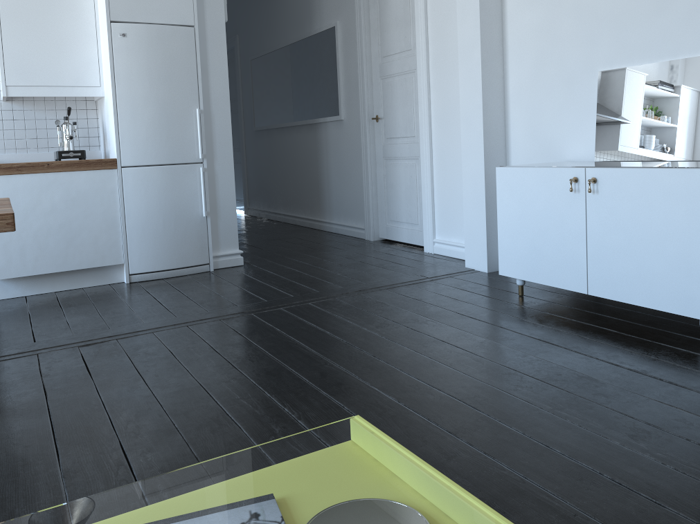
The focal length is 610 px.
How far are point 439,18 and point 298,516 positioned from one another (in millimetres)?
7189

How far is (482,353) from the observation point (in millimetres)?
2595

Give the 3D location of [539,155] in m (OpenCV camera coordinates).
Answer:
(1.20, -0.67, 3.80)

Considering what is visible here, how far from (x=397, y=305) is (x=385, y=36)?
2810 mm

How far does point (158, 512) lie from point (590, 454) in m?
7.77

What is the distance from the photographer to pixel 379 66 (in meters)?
5.29

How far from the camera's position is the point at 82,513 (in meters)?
7.36

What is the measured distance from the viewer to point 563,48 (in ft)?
11.5

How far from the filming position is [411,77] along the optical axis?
4908mm

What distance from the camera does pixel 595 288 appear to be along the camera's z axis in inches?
115

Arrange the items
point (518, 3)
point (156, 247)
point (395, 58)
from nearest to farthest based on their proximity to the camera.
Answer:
point (518, 3) < point (156, 247) < point (395, 58)

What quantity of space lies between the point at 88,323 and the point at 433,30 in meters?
3.15

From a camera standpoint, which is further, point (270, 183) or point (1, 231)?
point (270, 183)

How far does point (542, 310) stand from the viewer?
3183 millimetres

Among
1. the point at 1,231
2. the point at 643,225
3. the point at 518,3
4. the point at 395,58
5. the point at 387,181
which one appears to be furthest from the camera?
the point at 387,181

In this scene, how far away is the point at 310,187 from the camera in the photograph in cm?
669

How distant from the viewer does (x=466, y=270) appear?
4.18 metres

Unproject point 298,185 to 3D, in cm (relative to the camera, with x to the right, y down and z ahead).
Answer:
(-60, -88, 696)

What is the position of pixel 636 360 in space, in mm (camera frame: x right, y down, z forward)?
(1116, 380, 2435)

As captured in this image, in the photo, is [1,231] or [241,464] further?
[241,464]

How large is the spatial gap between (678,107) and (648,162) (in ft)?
1.58

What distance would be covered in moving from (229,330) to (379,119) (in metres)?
2.96

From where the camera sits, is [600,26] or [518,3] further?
[518,3]
